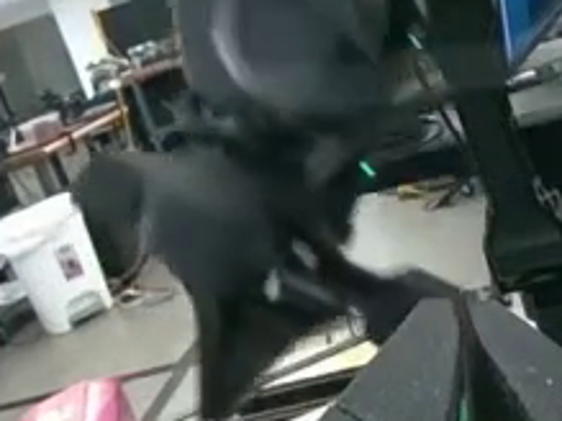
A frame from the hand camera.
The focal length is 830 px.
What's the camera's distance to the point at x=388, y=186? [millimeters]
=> 1218
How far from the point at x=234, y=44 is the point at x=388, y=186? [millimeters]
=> 961
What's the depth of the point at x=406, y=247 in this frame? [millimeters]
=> 3564
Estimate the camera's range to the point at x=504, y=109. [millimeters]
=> 643
